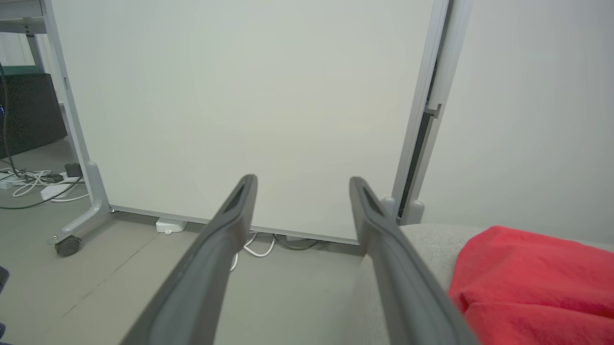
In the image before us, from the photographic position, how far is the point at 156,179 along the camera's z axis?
75.0 cm

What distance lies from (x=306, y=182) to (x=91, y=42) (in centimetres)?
69.6

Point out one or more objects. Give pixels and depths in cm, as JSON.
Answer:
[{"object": "castor-footed white partition", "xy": [240, 95], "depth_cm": 60.3}]

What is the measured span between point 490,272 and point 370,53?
48.1 cm

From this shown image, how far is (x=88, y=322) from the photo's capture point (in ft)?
1.707

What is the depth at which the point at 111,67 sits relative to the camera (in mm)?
623

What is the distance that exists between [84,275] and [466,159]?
3.544 ft

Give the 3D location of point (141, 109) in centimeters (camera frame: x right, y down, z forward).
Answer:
(-46.5, -17.7, 66.1)

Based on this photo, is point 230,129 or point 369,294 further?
point 230,129

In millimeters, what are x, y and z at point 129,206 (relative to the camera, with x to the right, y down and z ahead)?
(-614, 124, 815)

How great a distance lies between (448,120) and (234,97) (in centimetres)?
53.4

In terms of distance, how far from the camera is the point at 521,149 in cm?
54.9

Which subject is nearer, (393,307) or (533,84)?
(393,307)

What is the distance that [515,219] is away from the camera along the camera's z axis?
2.045 ft

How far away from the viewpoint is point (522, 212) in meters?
0.612

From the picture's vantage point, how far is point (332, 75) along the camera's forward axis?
21.79 inches

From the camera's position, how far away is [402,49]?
511 millimetres

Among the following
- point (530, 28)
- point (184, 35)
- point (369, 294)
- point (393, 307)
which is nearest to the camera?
point (393, 307)
